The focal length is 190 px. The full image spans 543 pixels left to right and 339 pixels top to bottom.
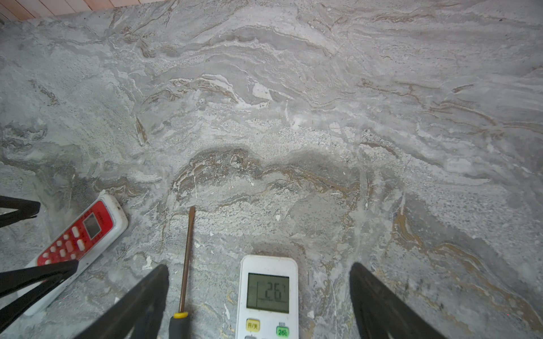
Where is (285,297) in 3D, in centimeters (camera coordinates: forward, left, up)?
(16.8, -2.5, -11.0)

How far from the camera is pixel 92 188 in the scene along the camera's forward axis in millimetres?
263

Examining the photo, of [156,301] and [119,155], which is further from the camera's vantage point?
[119,155]

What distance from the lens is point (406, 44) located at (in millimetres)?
250

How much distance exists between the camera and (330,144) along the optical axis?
224 mm

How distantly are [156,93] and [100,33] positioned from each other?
0.233 meters

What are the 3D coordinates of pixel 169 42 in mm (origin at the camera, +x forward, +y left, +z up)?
(338, 157, 206)

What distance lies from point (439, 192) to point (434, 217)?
0.082ft

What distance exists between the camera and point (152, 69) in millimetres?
323

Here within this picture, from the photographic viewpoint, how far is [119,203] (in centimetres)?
24.7

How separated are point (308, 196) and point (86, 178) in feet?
1.000

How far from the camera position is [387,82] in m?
0.237

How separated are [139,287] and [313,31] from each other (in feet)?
1.127

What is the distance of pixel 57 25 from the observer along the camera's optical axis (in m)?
0.430

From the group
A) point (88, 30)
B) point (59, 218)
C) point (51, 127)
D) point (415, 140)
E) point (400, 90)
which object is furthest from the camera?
point (88, 30)

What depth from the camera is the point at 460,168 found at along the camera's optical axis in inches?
7.55

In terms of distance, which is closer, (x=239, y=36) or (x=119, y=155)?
(x=119, y=155)

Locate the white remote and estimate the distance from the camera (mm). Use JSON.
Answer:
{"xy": [267, 293], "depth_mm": 172}
